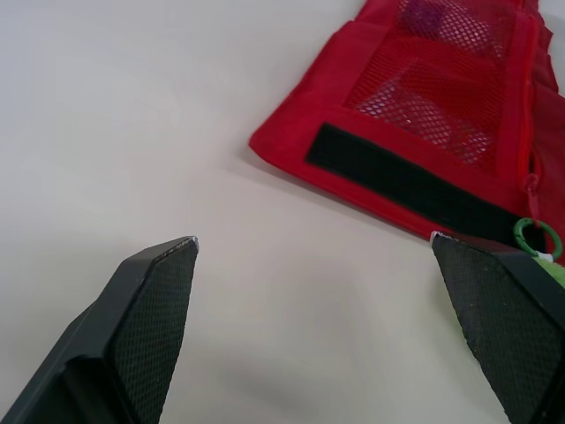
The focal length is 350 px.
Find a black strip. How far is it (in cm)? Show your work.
Position in the image: (397, 181)
Opposite edges: (313, 139), (512, 233)
Span in the image = sqrt((512 - 313)**2 + (233 - 139)**2) = 220 px
Actual span ~ 10.4 cm
Distance = focal length * actual span / span in the image = 350 * 10.4 / 220 = 16.5 cm
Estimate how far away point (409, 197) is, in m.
0.167
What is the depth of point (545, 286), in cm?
6.3
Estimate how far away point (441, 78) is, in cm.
22.8
